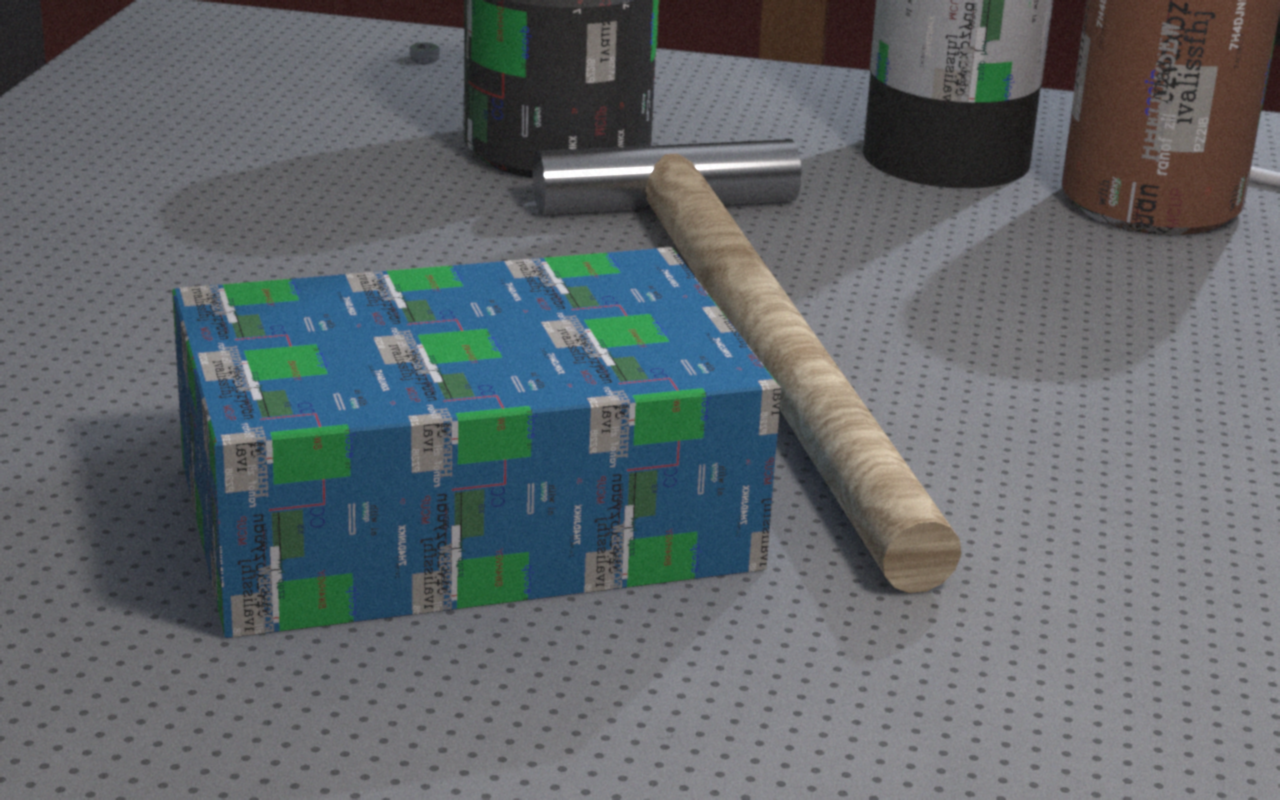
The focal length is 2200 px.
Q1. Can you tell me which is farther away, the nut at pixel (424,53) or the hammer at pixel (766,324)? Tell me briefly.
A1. The nut sits farther back.

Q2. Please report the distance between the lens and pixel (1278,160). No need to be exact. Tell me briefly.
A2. It's about 1013 millimeters away.

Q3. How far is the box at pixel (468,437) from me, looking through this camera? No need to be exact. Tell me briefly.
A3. Estimated at 621 millimeters.

